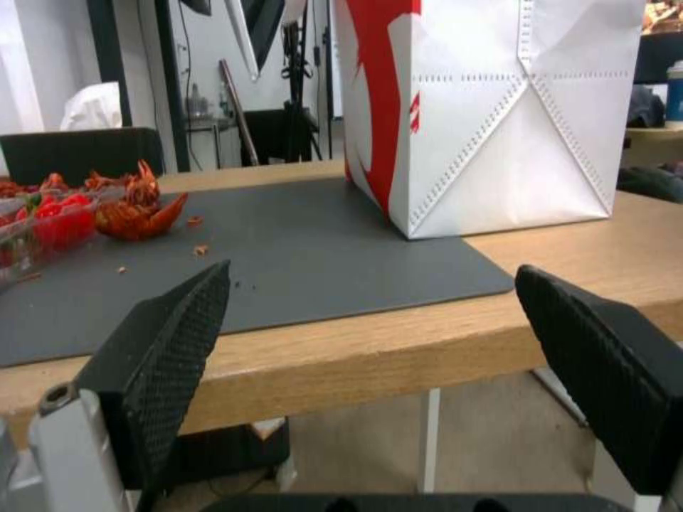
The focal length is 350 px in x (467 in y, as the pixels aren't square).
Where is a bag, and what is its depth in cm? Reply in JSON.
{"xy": [498, 107], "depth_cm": 27.4}
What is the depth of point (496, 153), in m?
0.281
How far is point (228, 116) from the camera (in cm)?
248.5
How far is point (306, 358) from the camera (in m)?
0.164
